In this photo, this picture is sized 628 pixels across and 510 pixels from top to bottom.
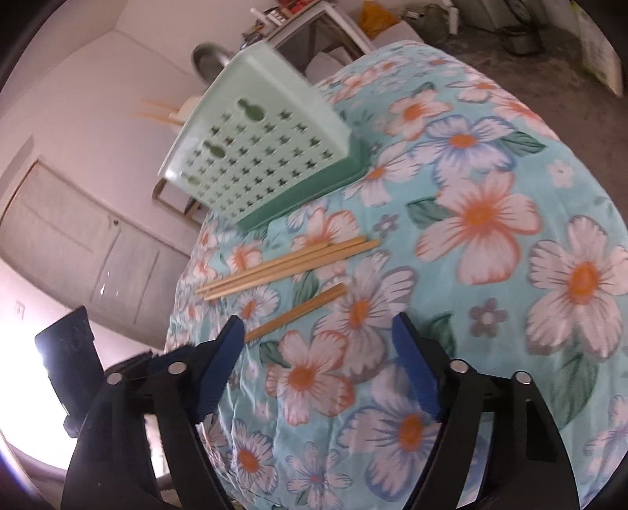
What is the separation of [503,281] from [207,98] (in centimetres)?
22.5

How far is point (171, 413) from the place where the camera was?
4.9 centimetres

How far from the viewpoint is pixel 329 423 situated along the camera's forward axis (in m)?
0.112

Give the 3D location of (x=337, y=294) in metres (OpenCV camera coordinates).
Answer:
(0.011, 0.024, 0.155)

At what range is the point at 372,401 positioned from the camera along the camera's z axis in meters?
0.104

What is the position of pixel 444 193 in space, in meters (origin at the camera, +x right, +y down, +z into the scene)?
(0.075, -0.039, 0.130)

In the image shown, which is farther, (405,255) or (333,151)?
(333,151)

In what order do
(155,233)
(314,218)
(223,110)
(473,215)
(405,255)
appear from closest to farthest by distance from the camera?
(473,215) < (405,255) < (223,110) < (314,218) < (155,233)

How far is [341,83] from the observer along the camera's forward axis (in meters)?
0.295

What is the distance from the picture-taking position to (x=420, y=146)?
0.153 meters

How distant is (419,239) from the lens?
13.0 centimetres

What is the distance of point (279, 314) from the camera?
7.22 inches

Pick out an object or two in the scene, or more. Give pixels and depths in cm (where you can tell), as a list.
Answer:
- single wooden chopstick [298,310]: 17.2 cm
- pale door [79,243]
- mint-green star-holed utensil basket [256,149]: 18.9 cm
- cluttered side table [314,23]
- flowered tablecloth [490,219]: 10.3 cm

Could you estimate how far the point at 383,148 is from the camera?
185 mm

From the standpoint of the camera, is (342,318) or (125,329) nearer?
(342,318)

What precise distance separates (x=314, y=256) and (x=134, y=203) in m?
1.883

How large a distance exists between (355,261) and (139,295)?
6.301ft

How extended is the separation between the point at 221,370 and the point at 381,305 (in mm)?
88
